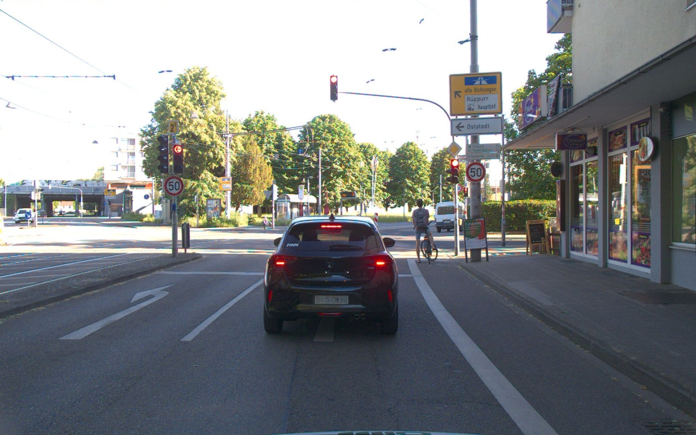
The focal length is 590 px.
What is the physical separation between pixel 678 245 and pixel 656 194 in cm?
106

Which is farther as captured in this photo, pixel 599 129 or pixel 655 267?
pixel 599 129

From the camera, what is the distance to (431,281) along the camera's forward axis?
42.5 feet

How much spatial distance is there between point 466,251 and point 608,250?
918 centimetres

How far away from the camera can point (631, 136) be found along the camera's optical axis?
40.5 ft

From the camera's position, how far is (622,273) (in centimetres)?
1223

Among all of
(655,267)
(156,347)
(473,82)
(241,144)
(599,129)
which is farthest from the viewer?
(241,144)

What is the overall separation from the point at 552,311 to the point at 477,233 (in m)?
29.7

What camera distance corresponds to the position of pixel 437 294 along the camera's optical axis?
10.8 meters

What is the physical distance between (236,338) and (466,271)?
9.37m

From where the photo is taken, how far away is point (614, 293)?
31.3ft

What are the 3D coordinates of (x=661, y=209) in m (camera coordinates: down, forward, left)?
(-0.08, 10.76, -5.66)

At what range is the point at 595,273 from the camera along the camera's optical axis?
12.5 meters

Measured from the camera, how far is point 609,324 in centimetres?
734

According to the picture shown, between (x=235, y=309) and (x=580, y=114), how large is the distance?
785 centimetres

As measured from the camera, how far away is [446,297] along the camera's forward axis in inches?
415

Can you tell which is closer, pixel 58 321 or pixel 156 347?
pixel 156 347

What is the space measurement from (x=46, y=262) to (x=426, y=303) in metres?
12.3

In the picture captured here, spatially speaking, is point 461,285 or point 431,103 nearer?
point 461,285

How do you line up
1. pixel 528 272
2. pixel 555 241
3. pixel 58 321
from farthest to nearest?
pixel 555 241, pixel 528 272, pixel 58 321

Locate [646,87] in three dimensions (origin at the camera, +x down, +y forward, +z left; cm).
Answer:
(-194, 937, -470)

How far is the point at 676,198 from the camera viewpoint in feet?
34.7

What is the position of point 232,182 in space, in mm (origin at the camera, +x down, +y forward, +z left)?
(-2768, 54508, 11299)
